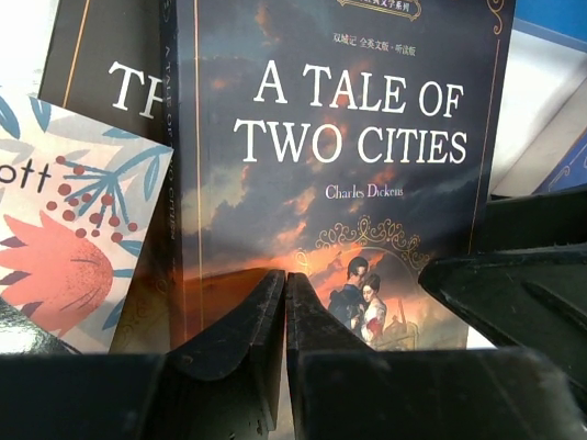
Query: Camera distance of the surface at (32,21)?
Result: 12.6 cm
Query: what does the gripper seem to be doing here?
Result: probably reaching to pick up a book
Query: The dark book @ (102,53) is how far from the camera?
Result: 12.9 cm
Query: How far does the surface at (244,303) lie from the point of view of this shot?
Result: 11.0 cm
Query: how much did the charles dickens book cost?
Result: can't tell from the photo
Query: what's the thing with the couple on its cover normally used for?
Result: it's a book, so it's used for reading a story.
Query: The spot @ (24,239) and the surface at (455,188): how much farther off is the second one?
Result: 8.4 cm
